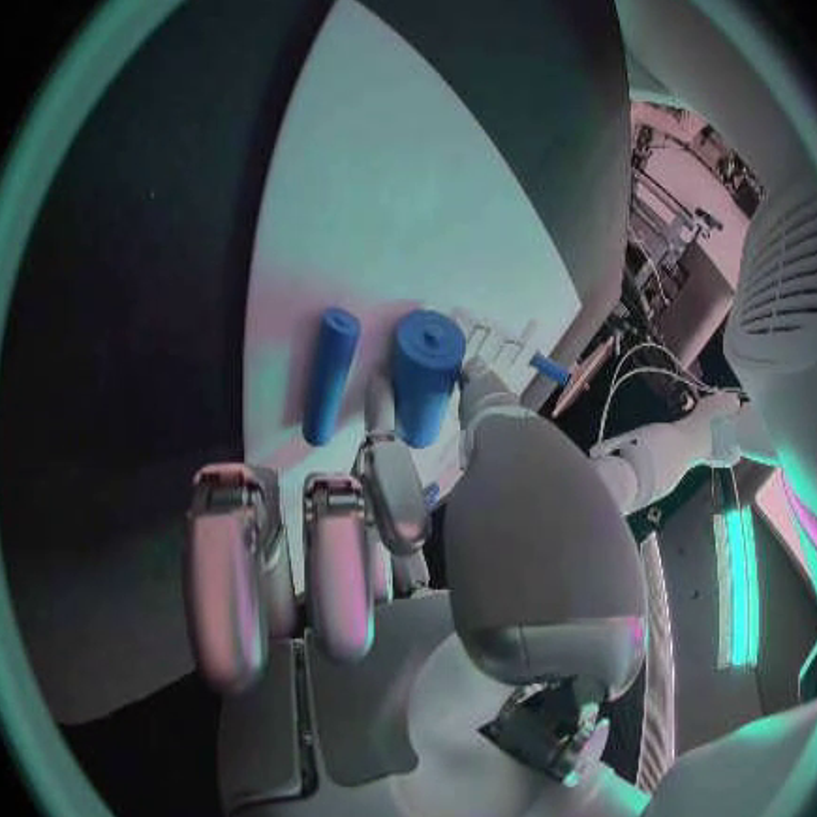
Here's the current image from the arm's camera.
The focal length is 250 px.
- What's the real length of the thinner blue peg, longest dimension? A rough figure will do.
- Looks like 0.05 meters.
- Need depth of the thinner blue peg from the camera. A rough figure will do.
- About 0.09 meters from the camera.
